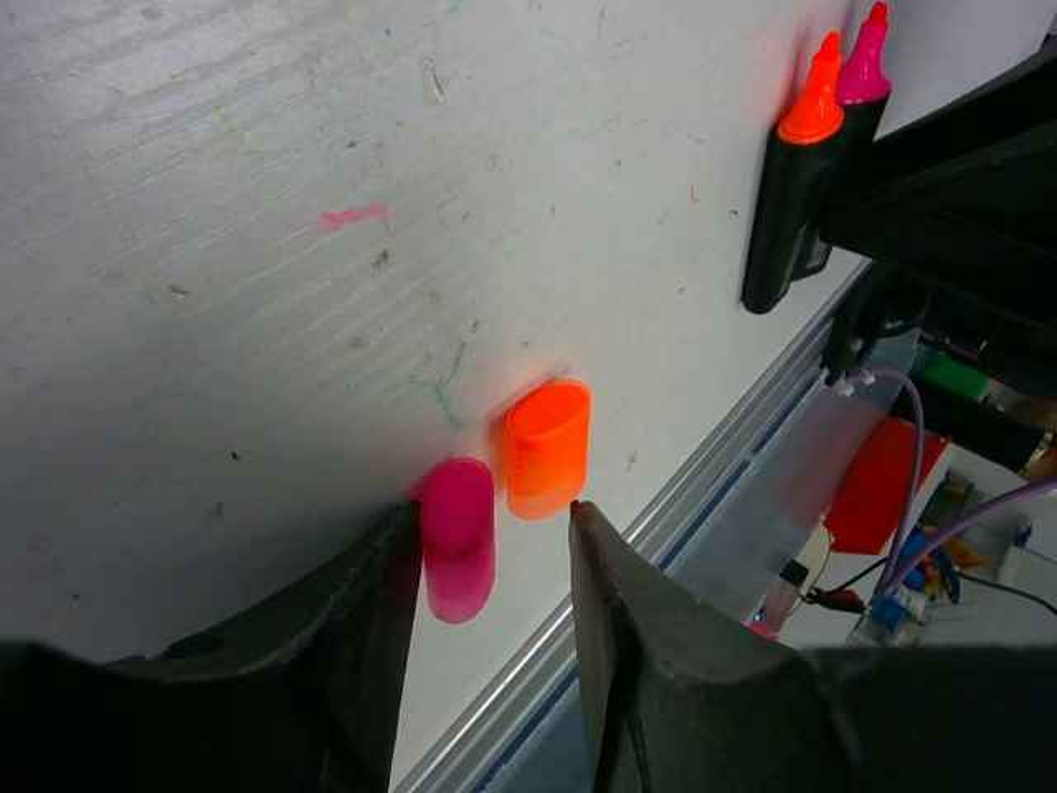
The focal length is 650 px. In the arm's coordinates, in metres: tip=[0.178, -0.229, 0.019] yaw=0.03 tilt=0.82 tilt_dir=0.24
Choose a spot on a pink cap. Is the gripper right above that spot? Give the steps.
Pink cap: pixel (456, 524)
Spot straight below the gripper: (486, 495)
Offset right in the picture ≈ -0.011 m
Offset up in the picture ≈ 0.000 m
Picture right, in the arm's axes = (cos(yaw), sin(yaw)) = (cos(0.03), sin(0.03)) = (1.000, 0.030)
Picture up, in the arm's axes = (-sin(yaw), cos(yaw)) = (-0.030, 1.000)
Move = offset right × picture right + offset up × picture up = -0.011 × (1.000, 0.030) + 0.000 × (-0.030, 1.000) = (-0.011, 0.000) m
New position = tip + move = (0.178, -0.229) + (-0.011, 0.000) = (0.167, -0.229) m
Length of the move = √((-0.011)² + 0.000²) = 0.011 m
Lined up (within 0.02 m)? 0.011 < 0.02, so yes
